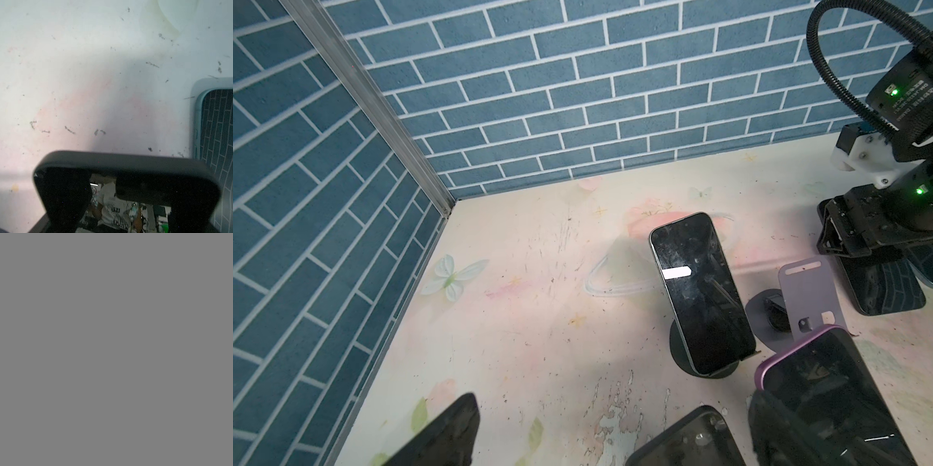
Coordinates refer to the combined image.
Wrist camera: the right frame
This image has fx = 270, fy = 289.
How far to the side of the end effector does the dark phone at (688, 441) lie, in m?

0.050 m to the right

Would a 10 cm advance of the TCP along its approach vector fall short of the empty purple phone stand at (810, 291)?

Yes

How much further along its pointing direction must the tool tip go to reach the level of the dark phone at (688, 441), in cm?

~3.9 cm

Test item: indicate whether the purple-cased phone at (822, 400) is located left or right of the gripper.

Right

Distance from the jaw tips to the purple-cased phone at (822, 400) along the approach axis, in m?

~0.052 m

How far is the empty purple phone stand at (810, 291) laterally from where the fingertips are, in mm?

214 mm to the right

